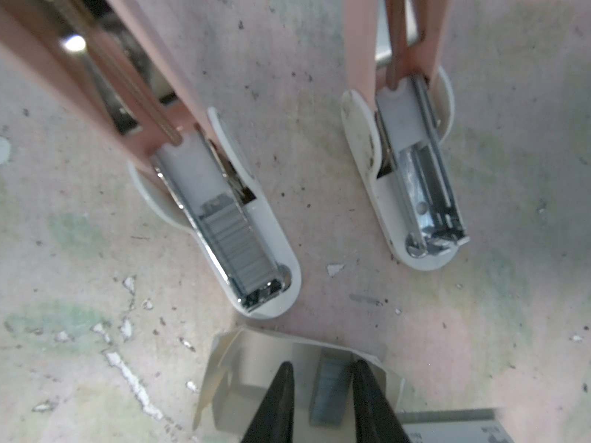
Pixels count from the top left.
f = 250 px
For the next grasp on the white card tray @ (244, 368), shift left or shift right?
left

